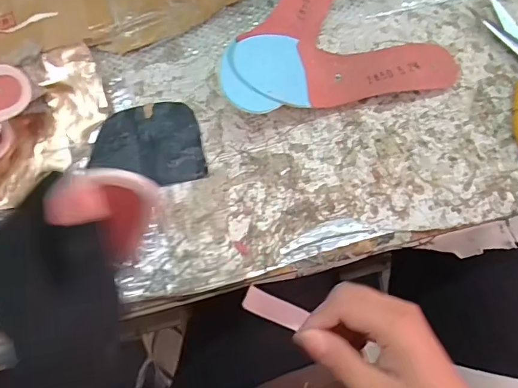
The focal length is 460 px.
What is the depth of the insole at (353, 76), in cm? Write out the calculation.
Opposite edges: (221, 66), (454, 82)
Real span ≈ 21.1 cm
Span in the image = √((454 − 221)² + (82 − 66)²) = 234 px
Depth = focal length × real span / span in the image = 460 × 21.1 / 234 = 41.5 cm
